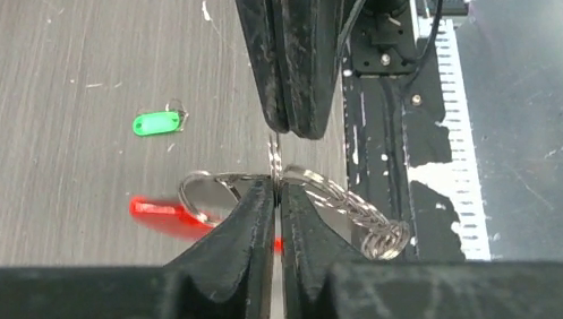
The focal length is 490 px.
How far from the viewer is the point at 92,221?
0.471m

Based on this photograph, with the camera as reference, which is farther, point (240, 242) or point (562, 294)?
point (240, 242)

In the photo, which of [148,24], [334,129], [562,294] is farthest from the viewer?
[148,24]

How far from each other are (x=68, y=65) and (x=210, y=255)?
0.508 m

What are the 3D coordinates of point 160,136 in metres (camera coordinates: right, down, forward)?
(-0.124, -0.024, 0.500)

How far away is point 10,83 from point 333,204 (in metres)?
0.369

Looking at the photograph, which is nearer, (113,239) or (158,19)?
(113,239)

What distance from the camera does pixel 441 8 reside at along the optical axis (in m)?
0.544

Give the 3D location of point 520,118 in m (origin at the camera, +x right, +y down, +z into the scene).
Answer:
(0.247, -0.043, 0.502)

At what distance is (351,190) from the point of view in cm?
48.0

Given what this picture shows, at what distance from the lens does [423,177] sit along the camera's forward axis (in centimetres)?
48.0

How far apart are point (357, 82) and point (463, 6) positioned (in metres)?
0.160

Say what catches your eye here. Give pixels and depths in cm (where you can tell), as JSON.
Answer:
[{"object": "green-tagged key", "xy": [156, 123], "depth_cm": 50.1}, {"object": "keyring", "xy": [358, 215]}]

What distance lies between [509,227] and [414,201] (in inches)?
3.60

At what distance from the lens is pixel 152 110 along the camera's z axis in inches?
20.08

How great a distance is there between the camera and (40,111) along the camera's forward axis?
510 millimetres

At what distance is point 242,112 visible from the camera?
509mm

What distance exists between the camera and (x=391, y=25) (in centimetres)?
52.9
